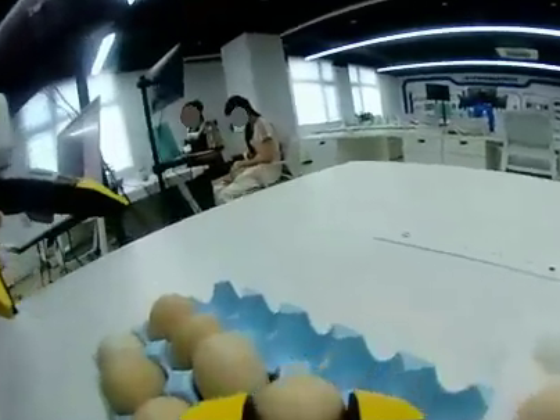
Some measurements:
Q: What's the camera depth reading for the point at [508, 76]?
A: roughly 4.4 m
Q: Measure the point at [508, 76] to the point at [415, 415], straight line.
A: roughly 7.1 m
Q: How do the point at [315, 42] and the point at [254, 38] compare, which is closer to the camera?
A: the point at [254, 38]
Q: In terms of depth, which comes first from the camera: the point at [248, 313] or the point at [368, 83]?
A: the point at [248, 313]
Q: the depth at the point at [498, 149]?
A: roughly 1.9 m
